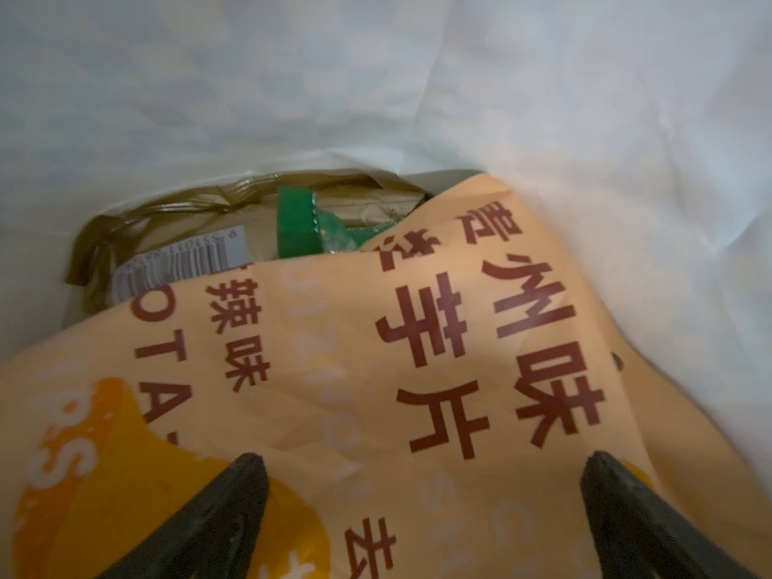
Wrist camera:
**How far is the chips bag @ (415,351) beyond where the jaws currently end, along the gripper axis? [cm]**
2.3

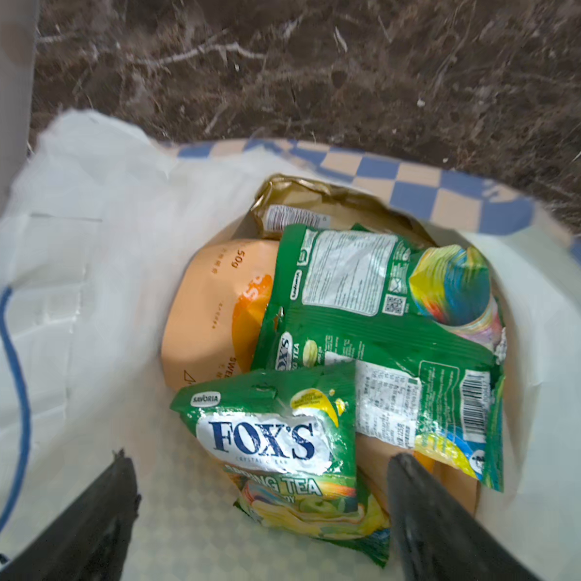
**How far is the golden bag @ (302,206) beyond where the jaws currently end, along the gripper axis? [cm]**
22.8

